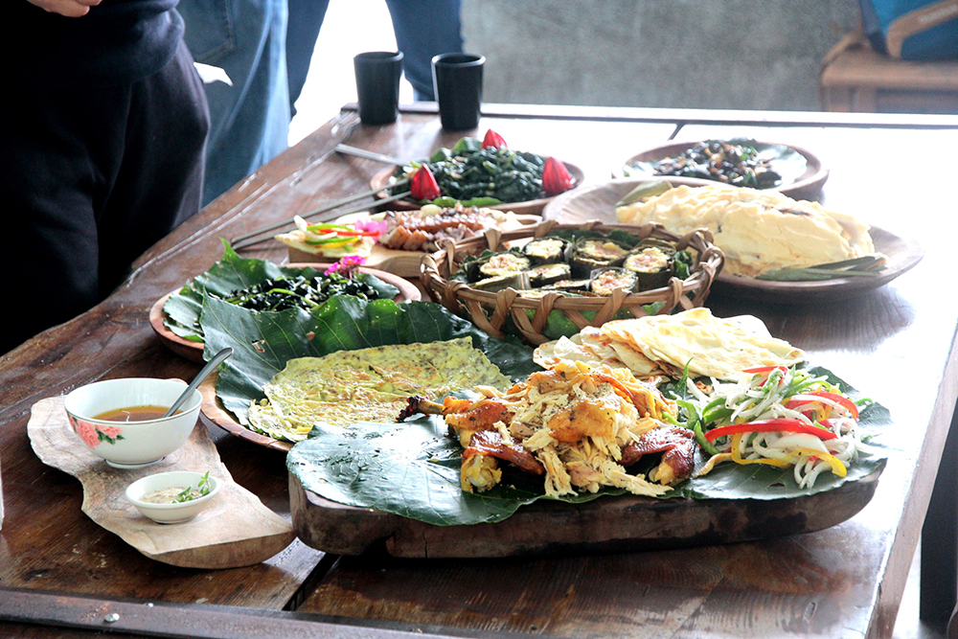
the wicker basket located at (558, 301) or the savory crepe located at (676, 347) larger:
The wicker basket
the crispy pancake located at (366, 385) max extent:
0.2 m
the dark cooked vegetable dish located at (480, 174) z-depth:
1.8 m
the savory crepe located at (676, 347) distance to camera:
1.2 m
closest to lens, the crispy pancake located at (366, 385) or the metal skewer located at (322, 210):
The crispy pancake
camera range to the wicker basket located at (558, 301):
1.2 m
